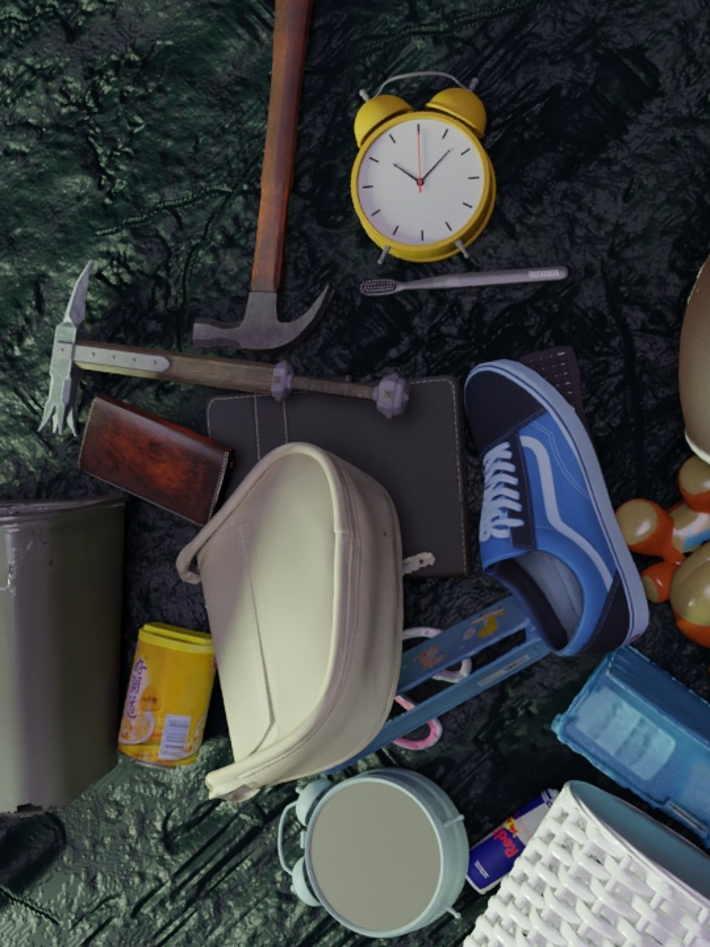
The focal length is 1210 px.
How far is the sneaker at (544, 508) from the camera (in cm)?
88.1
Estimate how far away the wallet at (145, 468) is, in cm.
96.7
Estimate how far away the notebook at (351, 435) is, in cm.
97.0
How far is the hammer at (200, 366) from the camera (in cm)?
96.2
